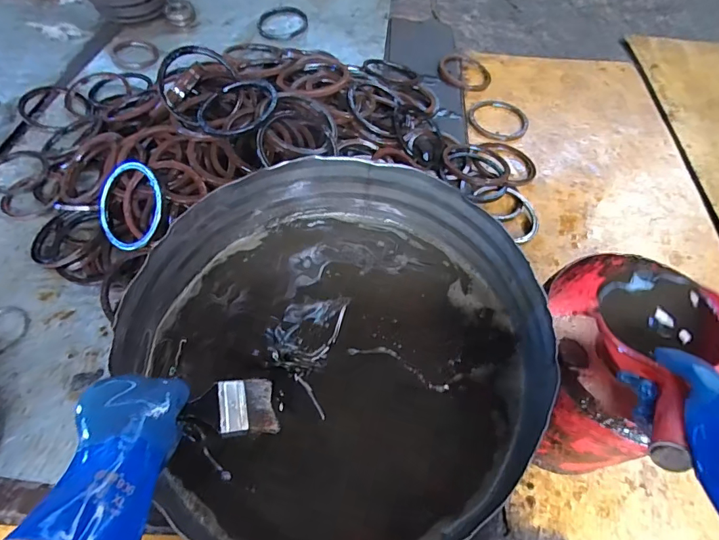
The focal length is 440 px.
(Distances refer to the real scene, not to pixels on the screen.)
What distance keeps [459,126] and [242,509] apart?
3.974 feet

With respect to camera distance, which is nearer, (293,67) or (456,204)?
(456,204)

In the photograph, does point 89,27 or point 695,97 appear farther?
point 89,27

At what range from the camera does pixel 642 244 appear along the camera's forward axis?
113.8cm

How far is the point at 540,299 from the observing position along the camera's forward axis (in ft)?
1.995

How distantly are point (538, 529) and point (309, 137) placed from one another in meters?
0.962

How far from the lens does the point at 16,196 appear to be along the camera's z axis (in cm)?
122.4

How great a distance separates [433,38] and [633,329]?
159.9 centimetres

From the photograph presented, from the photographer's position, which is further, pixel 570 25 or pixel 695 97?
pixel 570 25

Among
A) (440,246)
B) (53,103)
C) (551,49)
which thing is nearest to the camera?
(440,246)

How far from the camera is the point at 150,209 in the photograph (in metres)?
1.011

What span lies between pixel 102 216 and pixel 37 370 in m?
0.368

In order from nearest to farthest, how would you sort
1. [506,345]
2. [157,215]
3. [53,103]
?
1. [506,345]
2. [157,215]
3. [53,103]

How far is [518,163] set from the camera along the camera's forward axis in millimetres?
1294

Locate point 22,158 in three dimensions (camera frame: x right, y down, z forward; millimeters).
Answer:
(-1001, -331, 1310)

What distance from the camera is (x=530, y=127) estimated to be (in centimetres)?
143.0

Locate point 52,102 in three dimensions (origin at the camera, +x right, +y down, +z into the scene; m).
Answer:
(-1.026, -0.560, 1.472)

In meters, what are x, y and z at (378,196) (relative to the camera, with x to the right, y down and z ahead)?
(0.035, -0.134, 0.801)

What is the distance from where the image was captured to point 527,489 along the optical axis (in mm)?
810

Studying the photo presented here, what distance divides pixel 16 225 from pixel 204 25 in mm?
1093

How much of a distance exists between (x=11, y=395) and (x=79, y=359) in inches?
5.03

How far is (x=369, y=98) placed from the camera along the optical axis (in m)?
1.269

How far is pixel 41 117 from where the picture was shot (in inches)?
55.98
